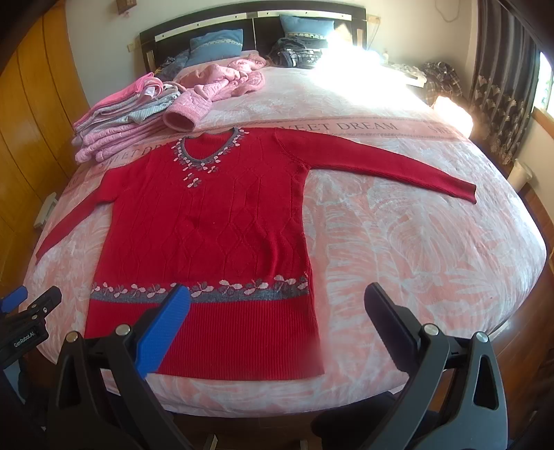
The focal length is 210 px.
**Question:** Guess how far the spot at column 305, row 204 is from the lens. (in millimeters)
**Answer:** 369 mm.

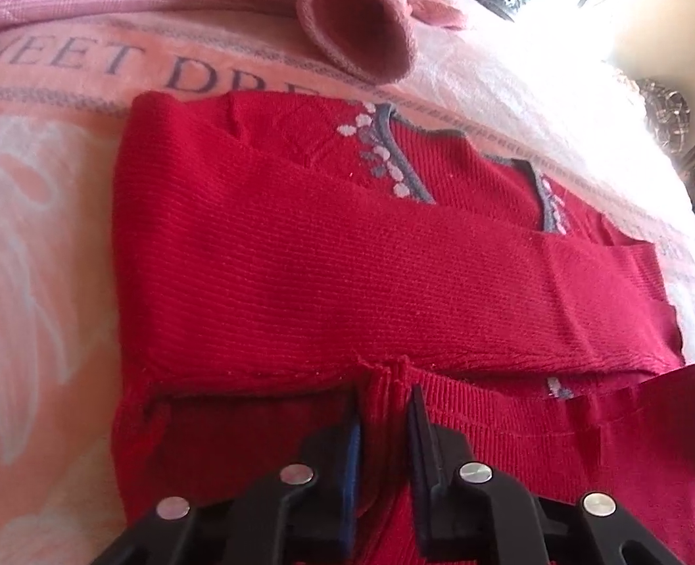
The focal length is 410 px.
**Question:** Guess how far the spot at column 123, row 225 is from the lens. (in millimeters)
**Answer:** 146 mm.

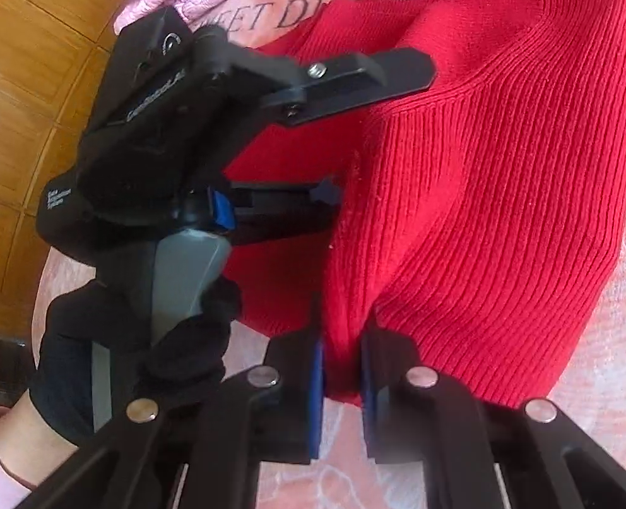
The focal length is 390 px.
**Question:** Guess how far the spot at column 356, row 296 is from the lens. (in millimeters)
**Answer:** 108 mm.

